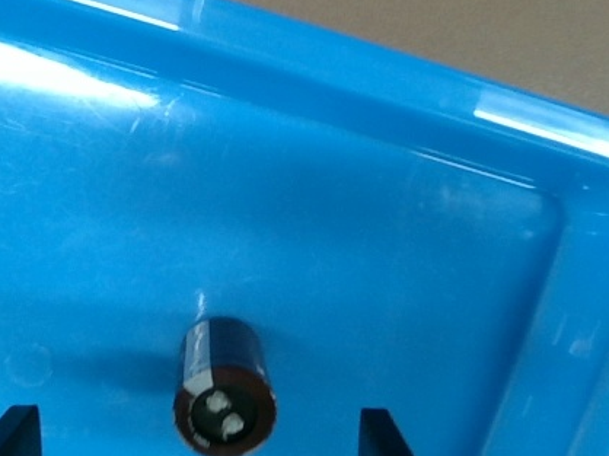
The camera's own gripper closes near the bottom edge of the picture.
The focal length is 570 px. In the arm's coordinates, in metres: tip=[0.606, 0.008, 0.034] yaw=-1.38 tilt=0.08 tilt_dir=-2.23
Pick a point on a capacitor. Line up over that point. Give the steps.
Capacitor: pixel (228, 385)
Where the gripper would land: (199, 442)
Gap right in the picture ≈ 0.009 m
Gap up in the picture ≈ 0.018 m
Picture right, in the arm's axes = (cos(yaw), sin(yaw)) = (cos(-1.38), sin(-1.38)) = (0.190, -0.982)
Picture up, in the arm's axes = (-sin(yaw), cos(yaw)) = (0.982, 0.190)
Move = gap right · picture right + gap up · picture up = 0.009 · (0.190, -0.982) + 0.018 · (0.982, 0.190) = (0.019, -0.005) m
New position = tip + move = (0.606, 0.008) + (0.019, -0.005) = (0.625, 0.003) m
Length of the move = √(0.019² + (-0.005)²) = 0.01965 m
Already lined up (within 0.02 m)? 0.01965 < 0.02, so yes
